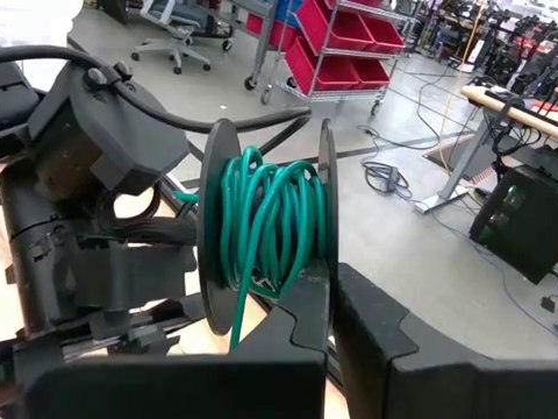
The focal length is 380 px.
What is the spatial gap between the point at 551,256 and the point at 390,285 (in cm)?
97.2

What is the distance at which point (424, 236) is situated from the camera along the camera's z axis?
2098 millimetres

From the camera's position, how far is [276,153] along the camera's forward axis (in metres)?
2.48

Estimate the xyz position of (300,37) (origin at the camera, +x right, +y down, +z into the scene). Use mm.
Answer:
(169, -1332, 2911)

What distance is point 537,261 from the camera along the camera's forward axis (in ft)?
6.45

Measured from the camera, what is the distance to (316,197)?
112 millimetres

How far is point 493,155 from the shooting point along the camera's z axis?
2.35m

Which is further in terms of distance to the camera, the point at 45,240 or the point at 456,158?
the point at 456,158

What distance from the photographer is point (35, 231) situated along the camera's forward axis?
0.748 ft

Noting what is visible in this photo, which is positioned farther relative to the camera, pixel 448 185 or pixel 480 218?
pixel 448 185

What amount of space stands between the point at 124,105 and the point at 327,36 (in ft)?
8.96

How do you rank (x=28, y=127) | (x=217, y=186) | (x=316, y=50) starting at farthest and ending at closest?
1. (x=316, y=50)
2. (x=28, y=127)
3. (x=217, y=186)

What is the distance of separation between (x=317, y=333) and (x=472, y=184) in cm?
311.8

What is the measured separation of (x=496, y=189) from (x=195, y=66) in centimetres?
270.0

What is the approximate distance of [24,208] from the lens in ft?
0.77

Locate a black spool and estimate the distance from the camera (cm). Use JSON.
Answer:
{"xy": [214, 231], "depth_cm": 11.6}

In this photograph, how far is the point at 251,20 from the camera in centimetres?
331.6

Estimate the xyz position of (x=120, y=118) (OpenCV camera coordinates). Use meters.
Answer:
(-0.089, -0.051, 0.214)
